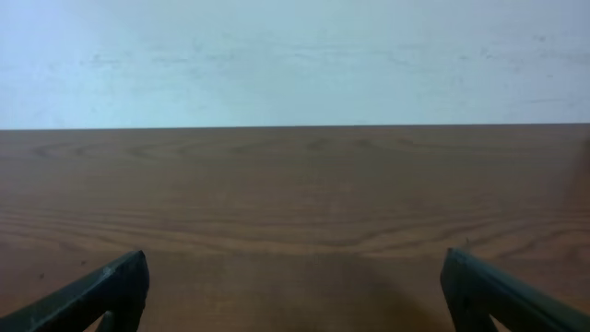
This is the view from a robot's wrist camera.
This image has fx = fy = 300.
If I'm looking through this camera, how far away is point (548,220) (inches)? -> Estimated at 13.6 in.
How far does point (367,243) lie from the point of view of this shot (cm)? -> 32.7 cm, roughly.
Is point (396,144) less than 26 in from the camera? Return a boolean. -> True
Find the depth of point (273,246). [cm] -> Close to 32.8 cm.
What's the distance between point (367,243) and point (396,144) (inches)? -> About 9.8 in apart.
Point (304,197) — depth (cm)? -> I'd say 40.1 cm.
